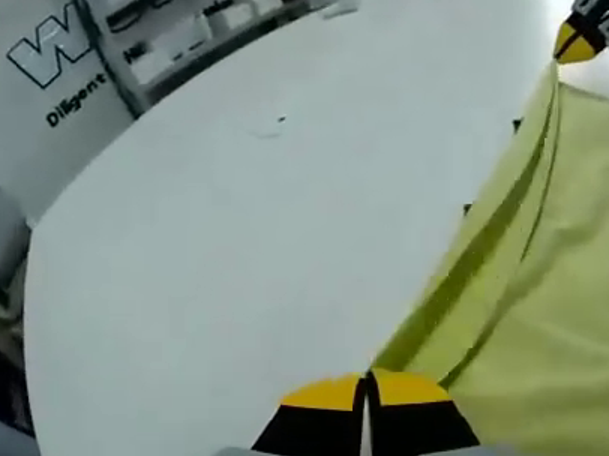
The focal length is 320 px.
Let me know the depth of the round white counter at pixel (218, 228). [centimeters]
Approximately 27.9 cm.

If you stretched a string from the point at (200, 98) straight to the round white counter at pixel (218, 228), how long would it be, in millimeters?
About 457 mm apart.

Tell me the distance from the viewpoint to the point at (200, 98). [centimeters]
The camera is 61.5 cm from the point at (200, 98).

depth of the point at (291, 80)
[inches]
18.9 in.

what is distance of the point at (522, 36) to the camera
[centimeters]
Maybe 36.4 cm.

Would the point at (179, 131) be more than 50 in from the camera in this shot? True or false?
false

